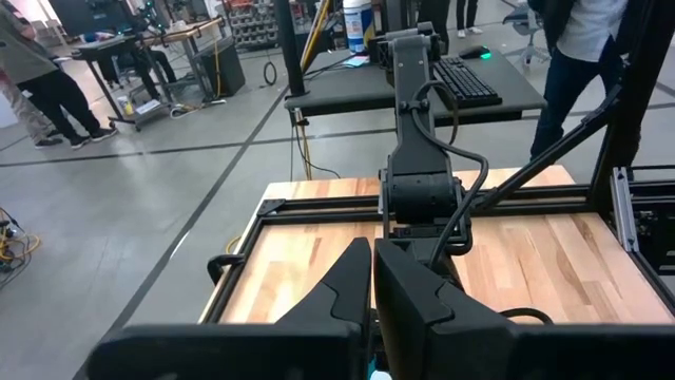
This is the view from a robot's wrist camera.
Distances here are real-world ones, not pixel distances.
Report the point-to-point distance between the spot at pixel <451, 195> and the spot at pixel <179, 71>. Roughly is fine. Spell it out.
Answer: four hundred ninety-five centimetres
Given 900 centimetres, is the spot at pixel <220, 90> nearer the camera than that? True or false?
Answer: true
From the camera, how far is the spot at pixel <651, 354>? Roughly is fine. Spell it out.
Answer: four centimetres
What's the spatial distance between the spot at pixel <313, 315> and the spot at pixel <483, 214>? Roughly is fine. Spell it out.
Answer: eighty-nine centimetres
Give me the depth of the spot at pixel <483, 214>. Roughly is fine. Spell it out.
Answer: eighty-seven centimetres
